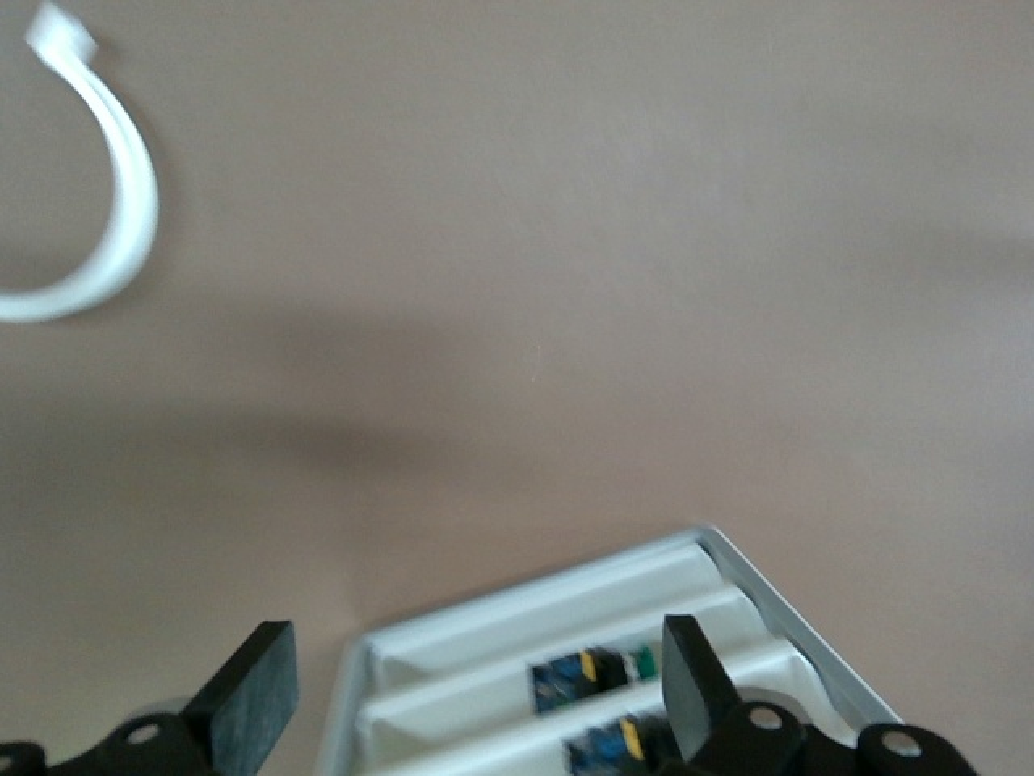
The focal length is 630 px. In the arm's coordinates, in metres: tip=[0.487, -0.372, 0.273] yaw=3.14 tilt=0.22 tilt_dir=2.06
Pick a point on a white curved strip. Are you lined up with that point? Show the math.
White curved strip: at (136, 194)
Where the gripper would land: (463, 375)
Gap right in the picture ~ -0.188 m
Gap up in the picture ~ 0.122 m
Picture right, in the arm's axes = (cos(yaw), sin(yaw)) = (cos(3.14), sin(3.14)) = (-1.000, 0.002)
Picture up, in the arm's axes = (-sin(yaw), cos(yaw)) = (-0.002, -1.000)
Move = gap right * picture right + gap up * picture up = -0.188 * (-1.000, 0.002) + 0.122 * (-0.002, -1.000) = (0.188, -0.122) m
Goal = tip + move = (0.487, -0.372) + (0.188, -0.122) = (0.675, -0.494) m
Length of the move = sqrt(0.188**2 + (-0.122)**2) = 0.224 m
Lined up (within 0.02 m)? 0.224 >= 0.02, so no
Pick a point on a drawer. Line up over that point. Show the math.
Drawer: at (517, 619)
Where the gripper would land: (463, 375)
Gap right in the picture ~ 0.030 m
Gap up in the picture ~ -0.179 m
Picture right, in the arm's axes = (cos(yaw), sin(yaw)) = (cos(3.14), sin(3.14)) = (-1.000, 0.002)
Picture up, in the arm's axes = (-sin(yaw), cos(yaw)) = (-0.002, -1.000)
Move = gap right * picture right + gap up * picture up = 0.030 * (-1.000, 0.002) + (-0.179) * (-0.002, -1.000) = (-0.030, 0.179) m
Goal = tip + move = (0.487, -0.372) + (-0.030, 0.179) = (0.457, -0.193) m
Length of the move = sqrt((-0.030)**2 + 0.179**2) = 0.181 m
Lined up already (within 0.02 m)? 0.181 >= 0.02, so no
